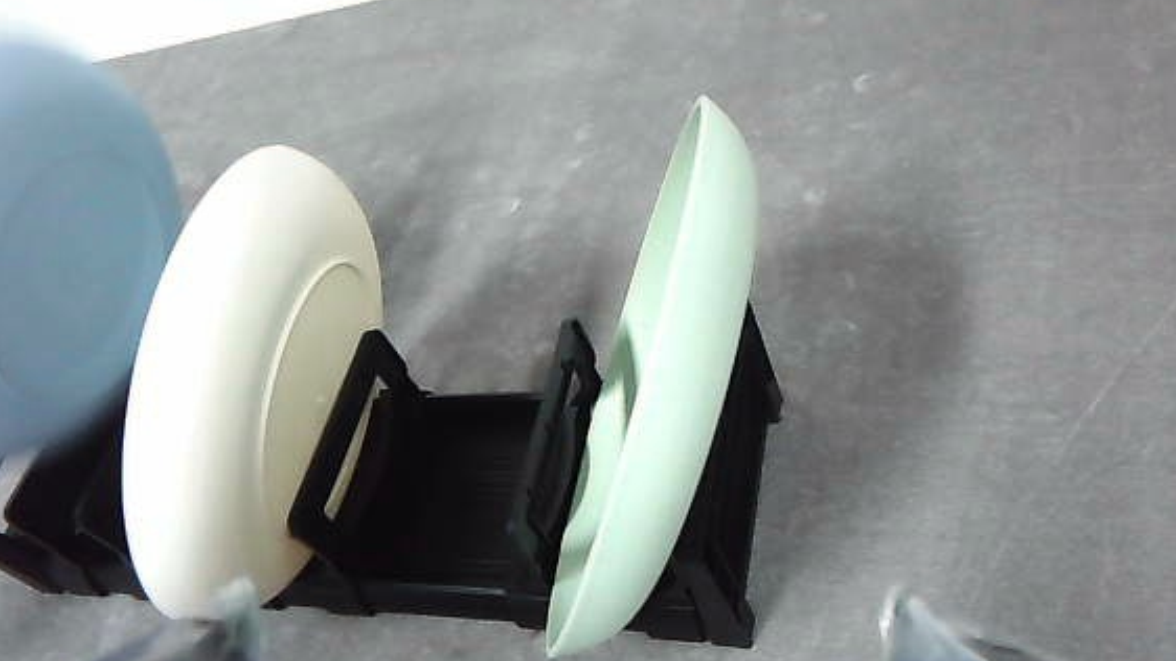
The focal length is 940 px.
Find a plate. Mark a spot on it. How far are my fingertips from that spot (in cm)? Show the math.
Where the fingertips would meet: pixel (576, 614), depth ~ 13.4 cm
Plate: pixel (670, 362), depth ~ 24.6 cm
Ahead = object depth - fingertip depth = 24.6 - 13.4 = 11.2 cm
Right of the fingertips ~ 2.4 cm
Down from the fingertips ~ -4.4 cm
Total distance = sqrt(ahead**2 + right**2 + down**2) = sqrt(11.2**2 + 2.4**2 + (-4.4)**2) = 12.3 cm
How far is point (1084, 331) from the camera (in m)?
0.399
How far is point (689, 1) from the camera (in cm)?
64.1
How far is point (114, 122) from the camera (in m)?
0.424
